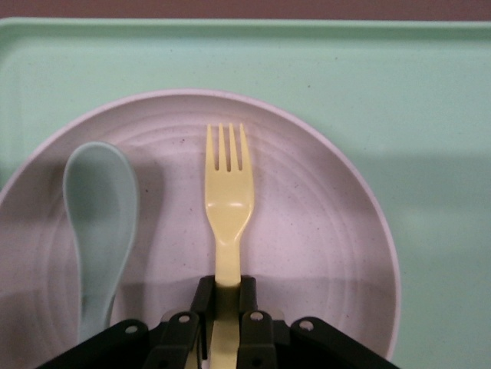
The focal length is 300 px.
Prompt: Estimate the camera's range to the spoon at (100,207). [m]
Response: 0.148 m.

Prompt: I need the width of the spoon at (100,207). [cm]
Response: 3.0 cm.

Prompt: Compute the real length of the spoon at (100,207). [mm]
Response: 80 mm.

